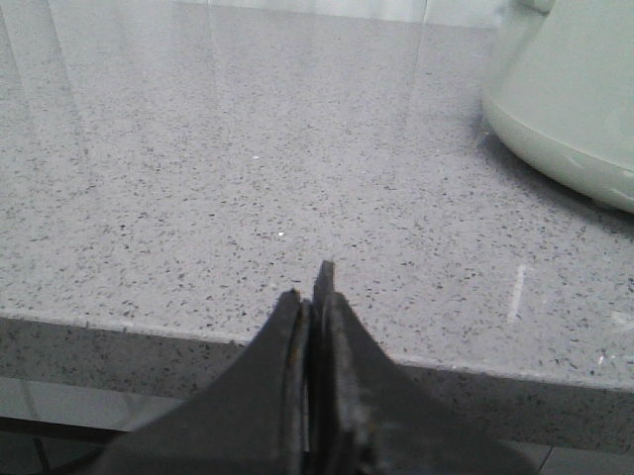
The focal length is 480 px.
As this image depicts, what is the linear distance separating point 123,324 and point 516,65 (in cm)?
25.0

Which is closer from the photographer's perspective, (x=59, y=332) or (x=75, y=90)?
(x=59, y=332)

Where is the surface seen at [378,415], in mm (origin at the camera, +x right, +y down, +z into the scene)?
(8, 27, 66)

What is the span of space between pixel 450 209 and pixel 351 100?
0.591 feet

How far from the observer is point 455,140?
356 mm

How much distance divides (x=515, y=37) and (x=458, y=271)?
0.504 ft

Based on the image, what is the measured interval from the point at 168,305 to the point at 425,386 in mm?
104

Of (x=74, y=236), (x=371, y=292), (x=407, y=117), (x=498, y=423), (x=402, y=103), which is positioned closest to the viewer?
(x=498, y=423)

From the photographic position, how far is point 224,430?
0.197ft

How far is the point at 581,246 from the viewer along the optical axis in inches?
9.73

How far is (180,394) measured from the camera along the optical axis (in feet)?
0.641

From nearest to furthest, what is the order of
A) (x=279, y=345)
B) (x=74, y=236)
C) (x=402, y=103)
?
(x=279, y=345), (x=74, y=236), (x=402, y=103)

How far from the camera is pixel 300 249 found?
0.231 meters

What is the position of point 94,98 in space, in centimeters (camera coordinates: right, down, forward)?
(-17.5, -9.2, 38.3)

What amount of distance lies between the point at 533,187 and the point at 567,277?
0.088 metres

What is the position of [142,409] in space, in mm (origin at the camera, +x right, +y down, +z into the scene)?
(-72, 79, 201)

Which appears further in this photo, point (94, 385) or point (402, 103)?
point (402, 103)

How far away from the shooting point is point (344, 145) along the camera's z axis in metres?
0.336

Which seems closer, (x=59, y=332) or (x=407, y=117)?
(x=59, y=332)

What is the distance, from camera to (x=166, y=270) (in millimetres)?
213

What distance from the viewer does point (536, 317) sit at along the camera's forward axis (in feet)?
0.662

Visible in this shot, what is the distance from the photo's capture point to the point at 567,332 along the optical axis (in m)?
0.196

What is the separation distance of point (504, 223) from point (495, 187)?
4.0 cm
